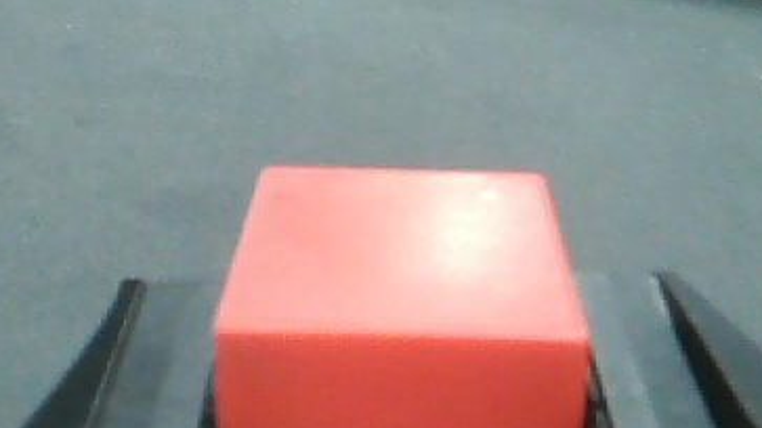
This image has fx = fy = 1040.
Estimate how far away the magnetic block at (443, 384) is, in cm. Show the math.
Actual span: about 3.3 cm
Edge pixels: (215, 384), (588, 384)
Span in the image = 588 - 215 = 373 px
Distance from the camera = focal length * actual span / span in the image = 1040 * 3.3 / 373 = 9.2 cm
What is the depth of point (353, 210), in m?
0.109
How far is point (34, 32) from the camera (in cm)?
69.3
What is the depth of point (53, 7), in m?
0.733
